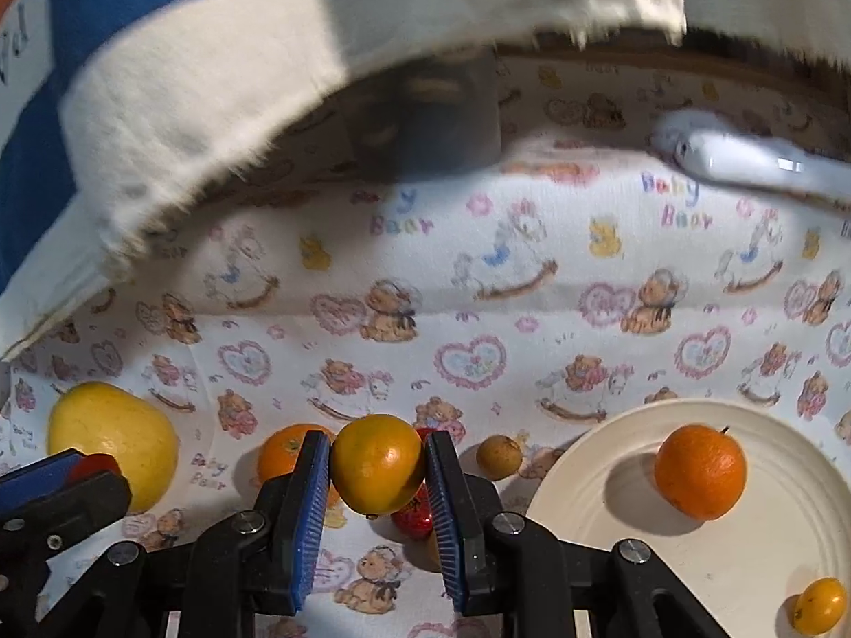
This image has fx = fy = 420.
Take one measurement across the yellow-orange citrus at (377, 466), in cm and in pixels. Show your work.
True size ~ 3.0 cm
Edges: (377, 414), (377, 516)
Size in pixels = 516 - 414 = 102 px
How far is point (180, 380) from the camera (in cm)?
26.8
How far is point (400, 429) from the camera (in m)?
0.118
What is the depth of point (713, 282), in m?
0.156
